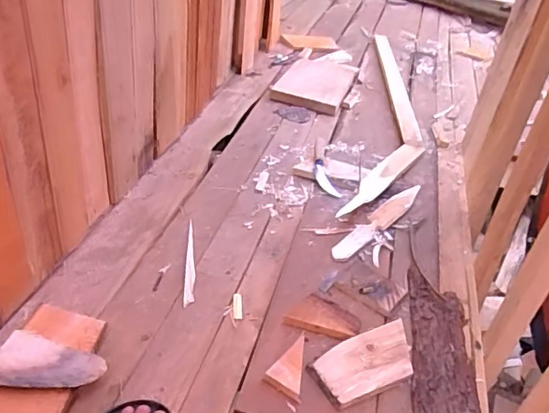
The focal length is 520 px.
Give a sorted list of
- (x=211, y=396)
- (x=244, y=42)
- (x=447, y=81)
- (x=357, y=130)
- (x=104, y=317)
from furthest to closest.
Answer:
(x=447, y=81)
(x=244, y=42)
(x=357, y=130)
(x=104, y=317)
(x=211, y=396)

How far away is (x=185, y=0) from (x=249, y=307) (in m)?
0.724

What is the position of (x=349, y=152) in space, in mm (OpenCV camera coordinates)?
(190, -135, 1301)

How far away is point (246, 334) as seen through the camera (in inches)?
31.89

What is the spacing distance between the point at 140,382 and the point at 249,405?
0.514ft

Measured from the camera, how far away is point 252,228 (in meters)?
1.018

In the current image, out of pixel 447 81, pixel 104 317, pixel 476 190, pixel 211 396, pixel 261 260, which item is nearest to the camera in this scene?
pixel 211 396

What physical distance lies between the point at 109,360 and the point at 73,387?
6.9 centimetres

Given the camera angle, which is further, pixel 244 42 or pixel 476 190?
pixel 244 42

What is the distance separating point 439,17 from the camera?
7.791ft

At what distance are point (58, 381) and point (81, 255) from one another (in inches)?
10.65

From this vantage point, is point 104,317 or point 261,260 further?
point 261,260

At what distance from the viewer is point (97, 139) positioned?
943mm

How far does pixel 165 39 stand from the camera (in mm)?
1089

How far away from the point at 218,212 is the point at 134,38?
36.1 centimetres

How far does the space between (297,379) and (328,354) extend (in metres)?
0.065

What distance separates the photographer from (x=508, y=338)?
0.784 metres

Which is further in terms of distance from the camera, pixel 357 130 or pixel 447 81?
pixel 447 81

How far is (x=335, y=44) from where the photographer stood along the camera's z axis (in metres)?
1.908

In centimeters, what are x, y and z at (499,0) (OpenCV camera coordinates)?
(105.9, -97.0, 241.1)

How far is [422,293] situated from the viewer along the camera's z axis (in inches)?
35.15

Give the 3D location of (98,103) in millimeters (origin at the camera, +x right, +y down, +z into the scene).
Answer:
(-311, -182, 923)

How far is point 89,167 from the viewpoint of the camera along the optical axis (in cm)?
94.2
